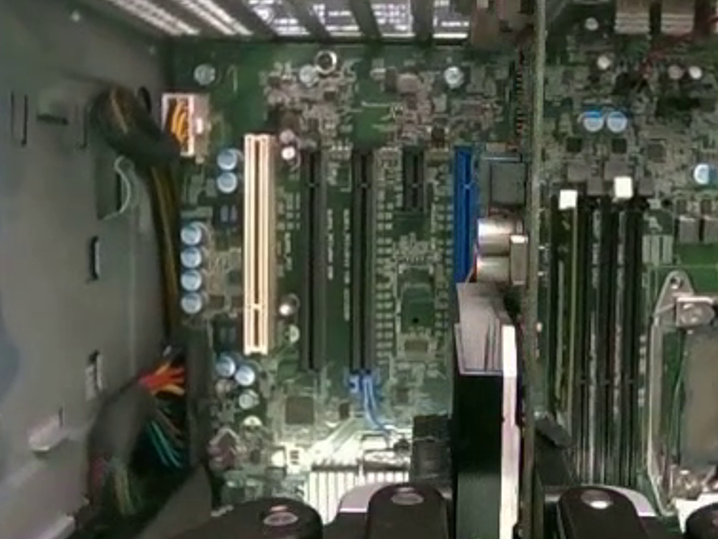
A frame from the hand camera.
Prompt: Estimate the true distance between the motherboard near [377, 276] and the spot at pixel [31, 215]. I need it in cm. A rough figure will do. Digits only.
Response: 13

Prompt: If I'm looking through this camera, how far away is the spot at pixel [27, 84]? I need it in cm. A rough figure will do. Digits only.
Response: 21

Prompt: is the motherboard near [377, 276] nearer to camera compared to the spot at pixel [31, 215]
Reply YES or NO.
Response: NO

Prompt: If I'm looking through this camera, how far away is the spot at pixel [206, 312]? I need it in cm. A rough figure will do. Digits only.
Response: 31

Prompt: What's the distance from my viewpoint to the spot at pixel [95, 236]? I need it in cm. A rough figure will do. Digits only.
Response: 26

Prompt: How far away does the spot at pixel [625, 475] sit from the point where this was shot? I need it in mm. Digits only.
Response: 305

